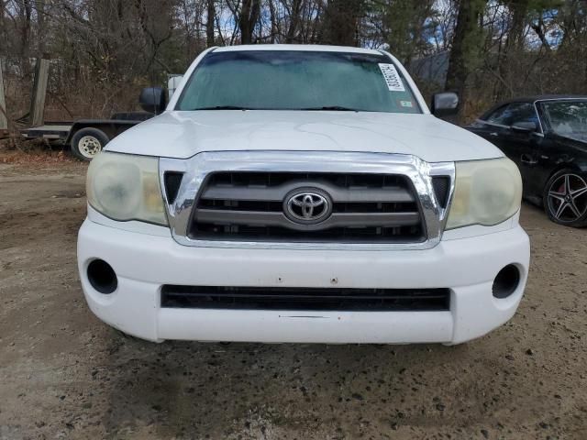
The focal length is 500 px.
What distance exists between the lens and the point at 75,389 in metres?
2.43

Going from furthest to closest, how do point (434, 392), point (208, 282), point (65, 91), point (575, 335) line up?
point (65, 91), point (575, 335), point (434, 392), point (208, 282)

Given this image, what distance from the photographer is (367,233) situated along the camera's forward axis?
6.74 ft

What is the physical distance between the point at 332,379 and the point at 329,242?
93 centimetres

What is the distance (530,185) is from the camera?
6133 millimetres

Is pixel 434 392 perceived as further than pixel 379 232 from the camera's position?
Yes

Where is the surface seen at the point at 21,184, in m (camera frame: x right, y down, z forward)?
(-4.22, -0.55, 7.75)

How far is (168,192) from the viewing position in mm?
2027

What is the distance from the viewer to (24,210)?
6.00 metres

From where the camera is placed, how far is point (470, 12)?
1204 centimetres

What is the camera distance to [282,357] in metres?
2.77

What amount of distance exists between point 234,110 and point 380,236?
57.3 inches

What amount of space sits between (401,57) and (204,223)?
1484 cm

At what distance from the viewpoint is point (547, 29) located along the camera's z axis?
1602 centimetres

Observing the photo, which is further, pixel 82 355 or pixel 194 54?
pixel 194 54

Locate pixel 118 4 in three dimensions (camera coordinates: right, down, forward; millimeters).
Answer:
(-5544, -6854, 15828)

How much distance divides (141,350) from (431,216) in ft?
5.84

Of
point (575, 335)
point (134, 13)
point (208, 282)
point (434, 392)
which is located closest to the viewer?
point (208, 282)

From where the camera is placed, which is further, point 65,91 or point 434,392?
point 65,91

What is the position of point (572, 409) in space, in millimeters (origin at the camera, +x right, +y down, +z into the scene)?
(1309, 888, 2338)

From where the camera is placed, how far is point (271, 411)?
230cm

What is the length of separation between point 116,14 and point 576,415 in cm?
1654

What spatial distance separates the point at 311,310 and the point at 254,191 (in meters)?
0.53
